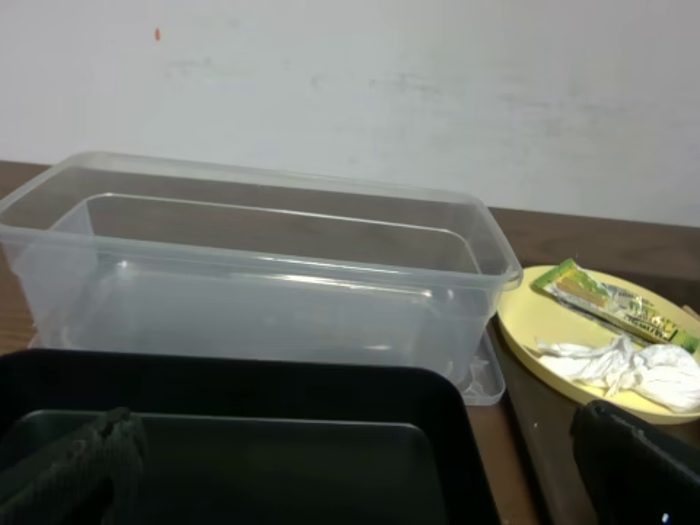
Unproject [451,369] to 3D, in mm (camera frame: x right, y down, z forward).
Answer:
(70, 74, 326)

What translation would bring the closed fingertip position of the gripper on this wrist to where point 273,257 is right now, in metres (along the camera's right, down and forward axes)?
(-0.043, -0.037, 0.174)

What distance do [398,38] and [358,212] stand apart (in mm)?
256

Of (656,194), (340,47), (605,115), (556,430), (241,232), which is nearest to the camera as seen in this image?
(556,430)

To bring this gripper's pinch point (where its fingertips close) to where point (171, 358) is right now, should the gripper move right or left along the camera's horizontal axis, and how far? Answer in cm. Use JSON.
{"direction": "left", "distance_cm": 10.5}

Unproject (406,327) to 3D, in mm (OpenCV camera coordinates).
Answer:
(36, 41, 300)

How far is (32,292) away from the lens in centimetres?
28.6

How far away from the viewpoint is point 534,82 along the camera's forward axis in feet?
1.821

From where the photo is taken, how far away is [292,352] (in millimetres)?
312

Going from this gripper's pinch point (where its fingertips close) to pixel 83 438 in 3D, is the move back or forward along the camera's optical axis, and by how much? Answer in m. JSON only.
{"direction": "back", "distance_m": 0.018}

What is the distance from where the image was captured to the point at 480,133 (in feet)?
1.916

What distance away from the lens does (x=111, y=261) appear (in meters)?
0.269

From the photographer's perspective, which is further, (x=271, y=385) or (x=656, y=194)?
(x=656, y=194)

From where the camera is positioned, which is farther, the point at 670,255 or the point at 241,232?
the point at 670,255

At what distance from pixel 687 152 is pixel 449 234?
427 mm

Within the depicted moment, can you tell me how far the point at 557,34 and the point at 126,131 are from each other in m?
0.518

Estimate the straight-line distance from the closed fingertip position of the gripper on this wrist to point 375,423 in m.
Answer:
0.220

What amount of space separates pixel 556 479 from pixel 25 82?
656mm

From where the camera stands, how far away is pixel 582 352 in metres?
0.351

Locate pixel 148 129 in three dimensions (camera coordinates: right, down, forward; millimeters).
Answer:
(-244, -161, 573)

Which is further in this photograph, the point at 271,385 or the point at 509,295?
the point at 509,295

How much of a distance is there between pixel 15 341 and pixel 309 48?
1.329 feet

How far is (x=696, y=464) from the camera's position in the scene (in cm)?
6.5

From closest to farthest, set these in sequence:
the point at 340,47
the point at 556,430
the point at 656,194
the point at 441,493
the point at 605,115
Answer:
1. the point at 441,493
2. the point at 556,430
3. the point at 340,47
4. the point at 605,115
5. the point at 656,194

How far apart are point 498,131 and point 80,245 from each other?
48.7cm

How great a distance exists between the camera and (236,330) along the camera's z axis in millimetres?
301

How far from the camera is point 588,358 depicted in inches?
13.64
